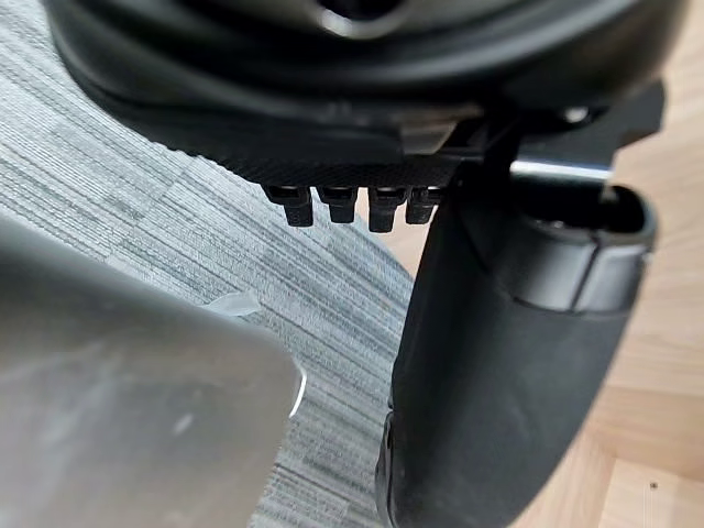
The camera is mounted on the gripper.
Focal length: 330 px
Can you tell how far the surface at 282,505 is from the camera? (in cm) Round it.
48 cm, roughly.
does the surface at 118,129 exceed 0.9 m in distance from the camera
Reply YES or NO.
NO.
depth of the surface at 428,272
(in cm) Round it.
About 6 cm.
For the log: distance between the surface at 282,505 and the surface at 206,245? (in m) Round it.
Somewhere around 0.39 m.
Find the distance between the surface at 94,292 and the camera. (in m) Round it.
About 0.07 m from the camera.
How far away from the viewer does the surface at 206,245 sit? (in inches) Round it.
Approximately 19 in.
